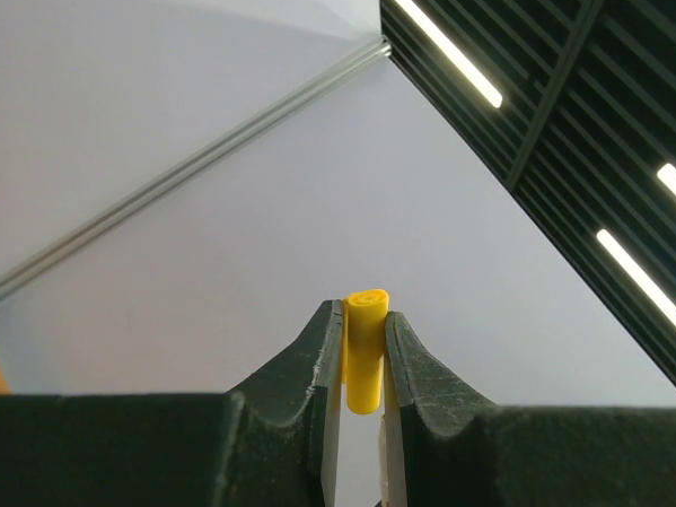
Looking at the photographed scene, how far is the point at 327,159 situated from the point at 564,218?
2.572 m

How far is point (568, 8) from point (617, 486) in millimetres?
2799

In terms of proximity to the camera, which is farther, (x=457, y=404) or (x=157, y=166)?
(x=157, y=166)

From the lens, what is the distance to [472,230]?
891 mm

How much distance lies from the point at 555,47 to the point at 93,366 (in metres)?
2.589

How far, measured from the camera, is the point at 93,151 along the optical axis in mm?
839

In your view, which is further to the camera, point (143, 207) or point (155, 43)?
point (143, 207)

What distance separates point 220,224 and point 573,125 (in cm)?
230.7

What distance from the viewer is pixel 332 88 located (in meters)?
1.019

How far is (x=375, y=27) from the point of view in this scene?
1004 mm

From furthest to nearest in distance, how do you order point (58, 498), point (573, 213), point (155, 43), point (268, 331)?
1. point (573, 213)
2. point (268, 331)
3. point (155, 43)
4. point (58, 498)

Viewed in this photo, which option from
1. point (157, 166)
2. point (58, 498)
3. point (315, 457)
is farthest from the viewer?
point (157, 166)

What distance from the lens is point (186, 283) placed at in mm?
936

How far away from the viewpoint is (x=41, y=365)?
91.6 cm

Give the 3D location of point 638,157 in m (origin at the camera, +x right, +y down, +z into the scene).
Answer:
(1.477, -0.472, 2.301)

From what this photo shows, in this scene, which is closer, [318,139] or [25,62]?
[25,62]

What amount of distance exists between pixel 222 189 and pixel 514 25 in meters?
2.377

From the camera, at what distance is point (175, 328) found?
913mm

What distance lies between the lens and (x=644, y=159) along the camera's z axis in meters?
2.285

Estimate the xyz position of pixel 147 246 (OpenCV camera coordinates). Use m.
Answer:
(-0.369, -0.013, 0.968)

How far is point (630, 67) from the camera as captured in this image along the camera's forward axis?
2.178m

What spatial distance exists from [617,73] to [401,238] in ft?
6.288

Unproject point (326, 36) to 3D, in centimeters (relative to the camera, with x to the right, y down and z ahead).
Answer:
(-2.1, -41.6, 93.9)
